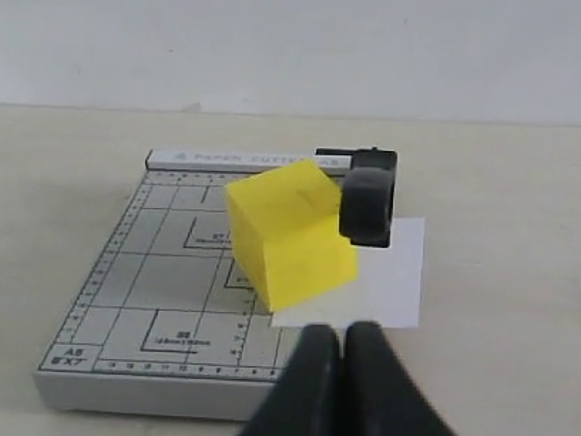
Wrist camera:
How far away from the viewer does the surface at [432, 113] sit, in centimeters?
Approx. 67.9 cm
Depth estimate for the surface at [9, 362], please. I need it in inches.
Approx. 18.5 in
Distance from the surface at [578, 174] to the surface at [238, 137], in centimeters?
Approx. 31.5 cm
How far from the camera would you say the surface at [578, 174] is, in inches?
Approx. 23.4 in
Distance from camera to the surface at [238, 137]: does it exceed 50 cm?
Yes
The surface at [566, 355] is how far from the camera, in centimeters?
Approx. 44.0 cm
